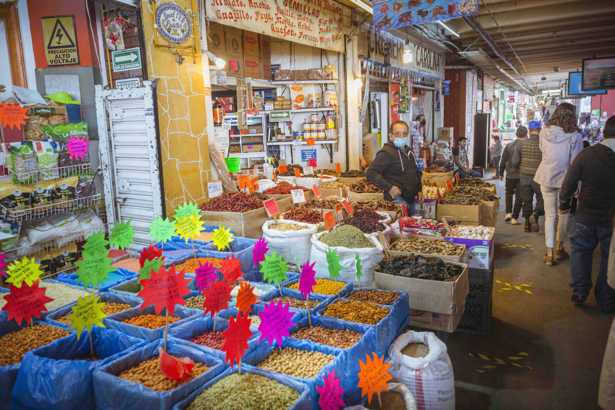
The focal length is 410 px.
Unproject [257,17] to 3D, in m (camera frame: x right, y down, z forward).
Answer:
(-0.70, -2.62, 5.74)

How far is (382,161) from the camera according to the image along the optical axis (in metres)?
5.02

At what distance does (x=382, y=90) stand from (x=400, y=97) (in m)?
0.83

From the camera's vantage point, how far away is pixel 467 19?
784 centimetres

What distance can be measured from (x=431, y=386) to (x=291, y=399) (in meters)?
0.96

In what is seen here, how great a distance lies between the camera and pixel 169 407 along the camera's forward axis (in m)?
1.82

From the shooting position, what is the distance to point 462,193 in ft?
21.6

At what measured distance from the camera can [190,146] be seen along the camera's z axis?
480 centimetres

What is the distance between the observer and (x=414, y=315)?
3139 millimetres

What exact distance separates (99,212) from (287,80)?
15.1 ft

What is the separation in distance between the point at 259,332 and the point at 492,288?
2766 millimetres

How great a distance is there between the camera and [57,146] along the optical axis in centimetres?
391

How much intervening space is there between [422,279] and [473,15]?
24.4ft

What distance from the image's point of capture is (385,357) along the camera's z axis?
8.58 feet

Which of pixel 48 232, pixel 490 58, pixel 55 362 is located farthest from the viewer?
pixel 490 58

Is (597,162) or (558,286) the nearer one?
(597,162)

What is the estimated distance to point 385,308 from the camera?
2.77m

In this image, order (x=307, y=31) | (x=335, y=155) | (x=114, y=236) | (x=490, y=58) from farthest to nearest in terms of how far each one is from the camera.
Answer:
(x=490, y=58) > (x=335, y=155) > (x=307, y=31) > (x=114, y=236)

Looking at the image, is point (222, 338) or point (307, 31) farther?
point (307, 31)

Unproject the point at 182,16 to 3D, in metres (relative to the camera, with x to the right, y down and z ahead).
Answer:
(-1.37, -2.08, 4.52)

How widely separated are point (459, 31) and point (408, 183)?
7858mm

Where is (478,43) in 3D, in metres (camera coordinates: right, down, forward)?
(5.29, -5.00, 12.75)

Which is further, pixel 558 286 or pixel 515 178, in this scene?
pixel 515 178
